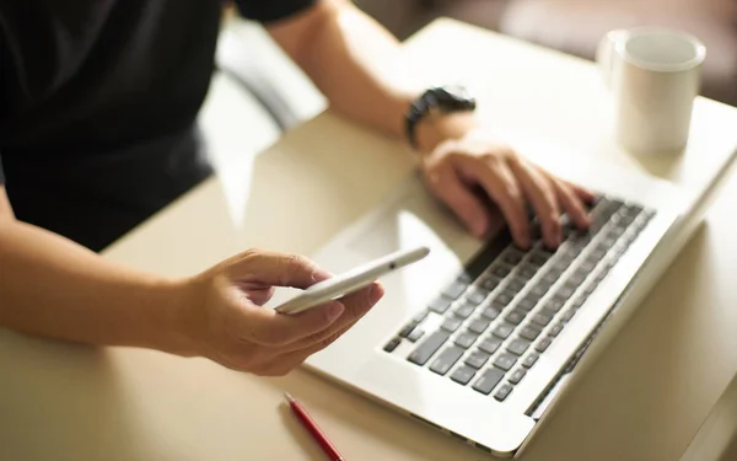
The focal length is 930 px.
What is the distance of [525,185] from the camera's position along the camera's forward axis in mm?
927

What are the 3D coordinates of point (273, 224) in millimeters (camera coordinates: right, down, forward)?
(-98, -6, 960)

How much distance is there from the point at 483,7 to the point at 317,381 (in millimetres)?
1825

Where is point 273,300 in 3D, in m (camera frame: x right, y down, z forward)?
(-0.09, 0.06, 0.85)

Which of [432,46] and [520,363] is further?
[432,46]

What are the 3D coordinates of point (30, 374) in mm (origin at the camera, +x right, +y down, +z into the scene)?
(-292, 124, 807)

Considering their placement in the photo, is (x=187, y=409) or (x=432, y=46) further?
(x=432, y=46)

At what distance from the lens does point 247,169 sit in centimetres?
104

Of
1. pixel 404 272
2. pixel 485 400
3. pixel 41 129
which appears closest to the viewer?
pixel 485 400

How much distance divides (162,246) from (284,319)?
32 centimetres

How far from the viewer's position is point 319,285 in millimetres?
649

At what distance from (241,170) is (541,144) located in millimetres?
333

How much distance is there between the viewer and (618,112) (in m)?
1.03

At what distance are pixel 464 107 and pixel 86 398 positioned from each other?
0.53 metres

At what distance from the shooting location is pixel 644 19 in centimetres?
202

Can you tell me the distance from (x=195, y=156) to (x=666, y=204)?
0.65 metres

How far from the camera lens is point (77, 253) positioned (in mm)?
829

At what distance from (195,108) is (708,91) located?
0.78 metres

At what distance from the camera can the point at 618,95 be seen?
3.34 feet

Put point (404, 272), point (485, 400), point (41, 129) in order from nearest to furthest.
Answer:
point (485, 400) < point (404, 272) < point (41, 129)

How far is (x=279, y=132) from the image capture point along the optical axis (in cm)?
135

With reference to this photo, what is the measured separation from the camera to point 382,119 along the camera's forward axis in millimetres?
1098

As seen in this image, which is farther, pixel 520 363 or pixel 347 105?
pixel 347 105
